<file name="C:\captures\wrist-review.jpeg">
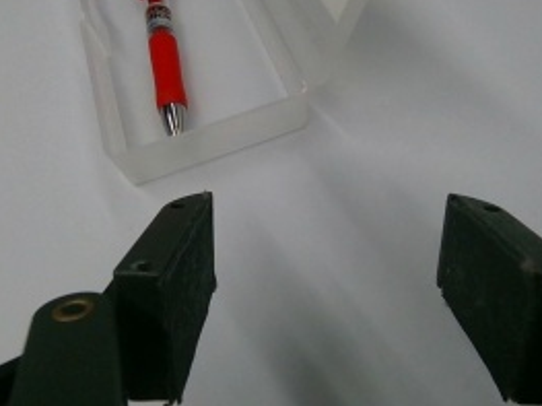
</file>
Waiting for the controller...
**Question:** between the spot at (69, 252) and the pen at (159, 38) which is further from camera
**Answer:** The pen at (159, 38)

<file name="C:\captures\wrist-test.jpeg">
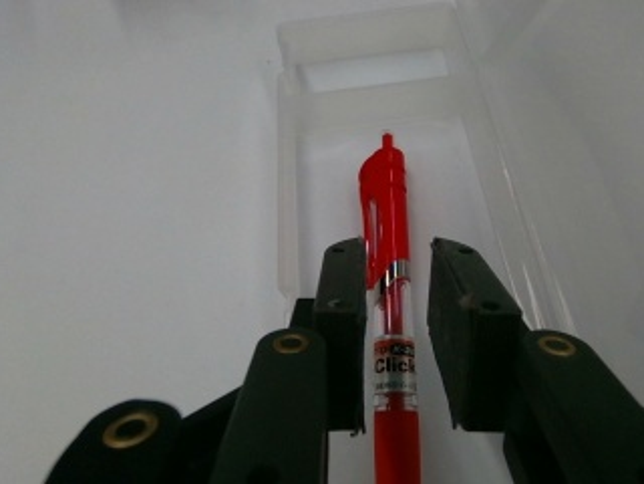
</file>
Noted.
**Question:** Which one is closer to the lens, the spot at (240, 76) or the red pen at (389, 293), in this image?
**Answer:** The red pen at (389, 293)

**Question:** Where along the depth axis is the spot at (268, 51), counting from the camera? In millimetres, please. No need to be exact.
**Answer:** 202 mm

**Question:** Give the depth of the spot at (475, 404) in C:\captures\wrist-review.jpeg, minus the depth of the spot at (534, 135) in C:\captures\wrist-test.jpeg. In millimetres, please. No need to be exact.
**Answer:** -40 mm

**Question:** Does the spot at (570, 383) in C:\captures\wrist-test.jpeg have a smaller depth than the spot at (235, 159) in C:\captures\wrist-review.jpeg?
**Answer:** Yes

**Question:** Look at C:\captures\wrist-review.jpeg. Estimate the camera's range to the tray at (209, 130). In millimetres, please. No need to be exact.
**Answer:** 151 mm

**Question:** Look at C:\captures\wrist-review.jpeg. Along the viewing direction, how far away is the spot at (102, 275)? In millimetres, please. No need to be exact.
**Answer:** 150 mm

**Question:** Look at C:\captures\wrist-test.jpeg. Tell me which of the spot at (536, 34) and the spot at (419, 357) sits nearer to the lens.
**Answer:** The spot at (419, 357)

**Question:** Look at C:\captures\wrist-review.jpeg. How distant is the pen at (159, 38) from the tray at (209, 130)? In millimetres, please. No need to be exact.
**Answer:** 58 mm

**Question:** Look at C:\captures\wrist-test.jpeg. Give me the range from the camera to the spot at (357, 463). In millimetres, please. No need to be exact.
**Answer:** 117 mm

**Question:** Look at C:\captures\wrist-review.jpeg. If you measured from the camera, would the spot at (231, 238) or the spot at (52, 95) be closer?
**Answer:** The spot at (231, 238)

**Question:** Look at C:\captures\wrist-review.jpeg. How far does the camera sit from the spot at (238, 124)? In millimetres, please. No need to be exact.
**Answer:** 153 mm

